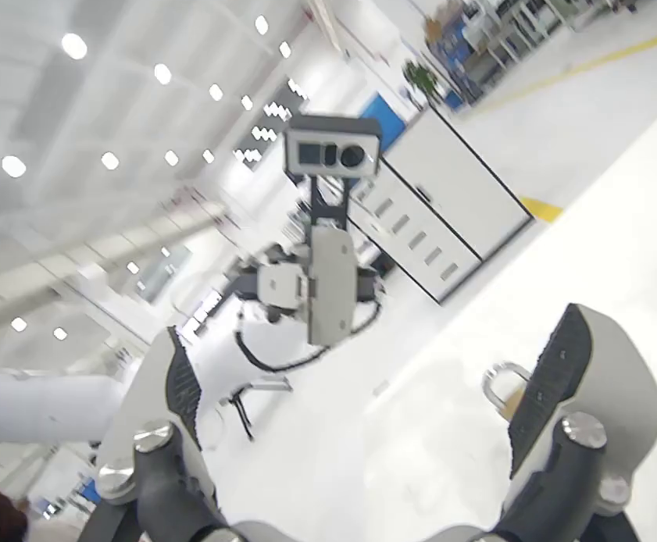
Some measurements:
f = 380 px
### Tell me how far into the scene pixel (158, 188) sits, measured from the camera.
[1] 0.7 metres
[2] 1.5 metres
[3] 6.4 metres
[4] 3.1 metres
3

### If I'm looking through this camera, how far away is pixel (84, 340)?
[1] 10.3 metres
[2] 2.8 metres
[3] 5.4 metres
3

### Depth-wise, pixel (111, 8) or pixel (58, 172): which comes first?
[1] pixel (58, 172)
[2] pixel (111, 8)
2

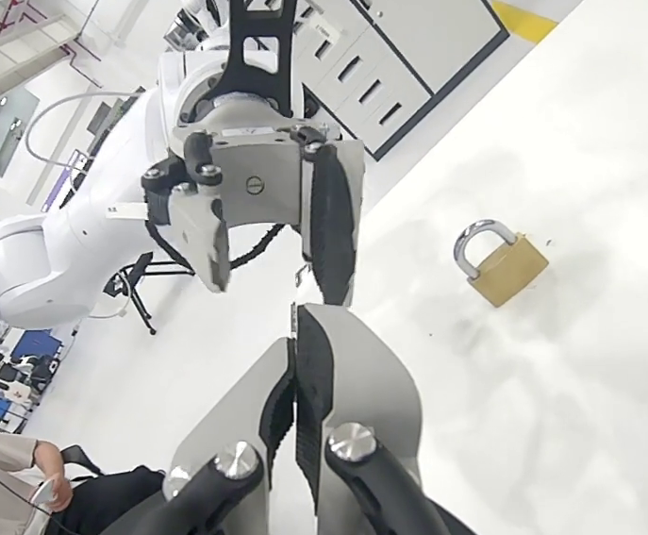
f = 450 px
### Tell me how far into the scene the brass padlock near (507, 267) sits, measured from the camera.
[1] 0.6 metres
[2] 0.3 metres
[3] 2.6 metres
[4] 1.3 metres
2

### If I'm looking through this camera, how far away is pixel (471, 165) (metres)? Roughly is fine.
0.5 metres

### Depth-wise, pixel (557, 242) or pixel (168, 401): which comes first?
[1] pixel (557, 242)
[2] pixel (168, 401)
1

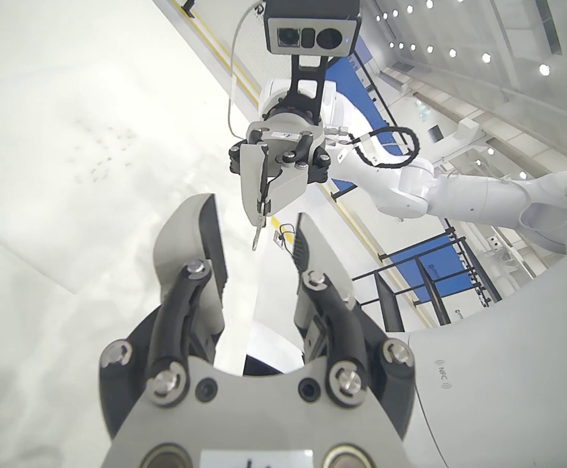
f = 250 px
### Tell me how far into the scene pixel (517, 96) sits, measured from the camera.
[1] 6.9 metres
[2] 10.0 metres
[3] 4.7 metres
3

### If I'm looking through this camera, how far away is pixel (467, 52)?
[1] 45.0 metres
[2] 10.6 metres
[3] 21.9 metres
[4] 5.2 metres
4

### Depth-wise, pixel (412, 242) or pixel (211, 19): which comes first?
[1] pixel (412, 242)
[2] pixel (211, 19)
2

